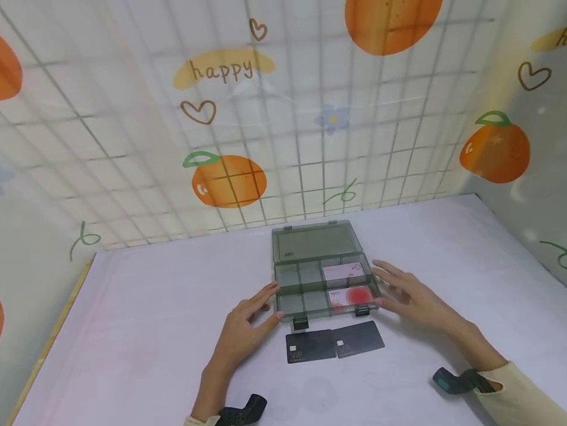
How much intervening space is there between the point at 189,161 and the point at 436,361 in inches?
23.39

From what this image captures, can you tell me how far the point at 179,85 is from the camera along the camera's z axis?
0.463 m

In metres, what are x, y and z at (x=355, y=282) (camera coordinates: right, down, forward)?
(0.150, 0.161, 0.582)

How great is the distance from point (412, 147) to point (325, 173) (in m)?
0.205

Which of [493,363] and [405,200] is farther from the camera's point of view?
[405,200]

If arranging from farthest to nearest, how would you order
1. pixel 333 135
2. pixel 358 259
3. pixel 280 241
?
pixel 280 241 → pixel 358 259 → pixel 333 135

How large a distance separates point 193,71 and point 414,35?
358 millimetres

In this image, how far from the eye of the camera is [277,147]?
22.65 inches

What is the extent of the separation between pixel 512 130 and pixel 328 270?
1.704ft

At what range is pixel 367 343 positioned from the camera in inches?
19.46

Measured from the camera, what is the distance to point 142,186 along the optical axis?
616 mm

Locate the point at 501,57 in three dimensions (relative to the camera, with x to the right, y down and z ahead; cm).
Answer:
(39.7, -31.6, 48.7)

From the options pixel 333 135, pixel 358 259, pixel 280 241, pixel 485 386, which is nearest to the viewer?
pixel 485 386

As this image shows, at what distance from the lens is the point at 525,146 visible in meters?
0.562

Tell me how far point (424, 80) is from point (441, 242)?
1.258 feet

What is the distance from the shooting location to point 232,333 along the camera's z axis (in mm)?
474

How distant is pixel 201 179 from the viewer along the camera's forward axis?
0.610 metres

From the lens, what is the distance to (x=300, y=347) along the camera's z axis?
19.78 inches

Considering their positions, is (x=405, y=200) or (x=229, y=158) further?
(x=405, y=200)

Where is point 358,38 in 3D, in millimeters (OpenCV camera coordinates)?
(117, -303, 435)

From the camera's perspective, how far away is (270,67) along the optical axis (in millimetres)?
462

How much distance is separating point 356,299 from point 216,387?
0.291 m

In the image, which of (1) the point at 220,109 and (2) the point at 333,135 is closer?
(1) the point at 220,109
